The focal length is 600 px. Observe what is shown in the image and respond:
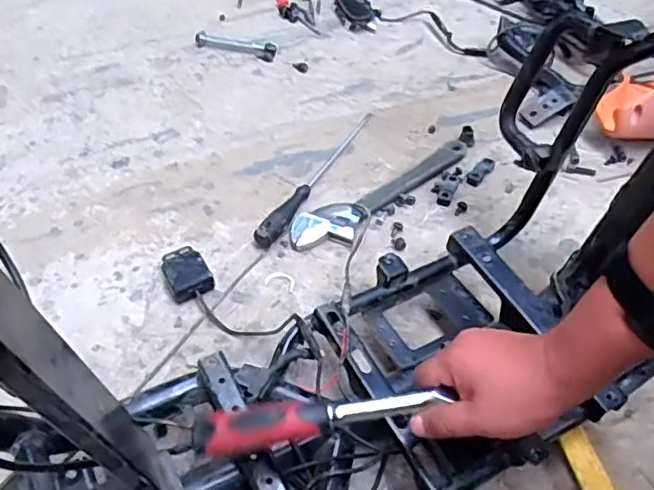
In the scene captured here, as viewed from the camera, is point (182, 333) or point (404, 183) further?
point (404, 183)

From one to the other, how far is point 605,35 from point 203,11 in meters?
0.803

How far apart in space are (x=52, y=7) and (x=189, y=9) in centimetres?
27.6

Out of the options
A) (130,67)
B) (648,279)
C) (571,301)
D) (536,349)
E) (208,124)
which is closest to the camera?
(648,279)

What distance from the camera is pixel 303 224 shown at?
29.90 inches

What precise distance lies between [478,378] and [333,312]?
0.188 meters

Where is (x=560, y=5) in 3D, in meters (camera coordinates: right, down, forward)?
(0.397, -0.407, 1.028)

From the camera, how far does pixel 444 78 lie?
0.969 meters

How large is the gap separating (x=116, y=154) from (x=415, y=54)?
0.512 metres

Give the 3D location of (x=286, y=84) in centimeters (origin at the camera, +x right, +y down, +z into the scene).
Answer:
(-6.5, -25.9, 97.7)

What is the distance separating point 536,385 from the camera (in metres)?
0.418

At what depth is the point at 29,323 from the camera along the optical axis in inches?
11.21

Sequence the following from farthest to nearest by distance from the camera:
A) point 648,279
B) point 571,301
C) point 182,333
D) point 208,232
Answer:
point 208,232, point 182,333, point 571,301, point 648,279

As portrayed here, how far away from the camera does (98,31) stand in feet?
3.626

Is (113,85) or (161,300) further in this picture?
(113,85)

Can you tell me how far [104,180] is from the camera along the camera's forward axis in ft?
2.774

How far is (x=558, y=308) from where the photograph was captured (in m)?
0.599

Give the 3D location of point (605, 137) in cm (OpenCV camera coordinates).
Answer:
(39.2, -15.1, 85.0)

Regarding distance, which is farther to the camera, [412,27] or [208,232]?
[412,27]

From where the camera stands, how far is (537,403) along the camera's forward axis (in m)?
0.420

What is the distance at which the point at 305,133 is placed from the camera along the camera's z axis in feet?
2.955

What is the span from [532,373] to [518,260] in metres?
0.331

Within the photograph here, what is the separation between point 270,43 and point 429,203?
0.441 meters
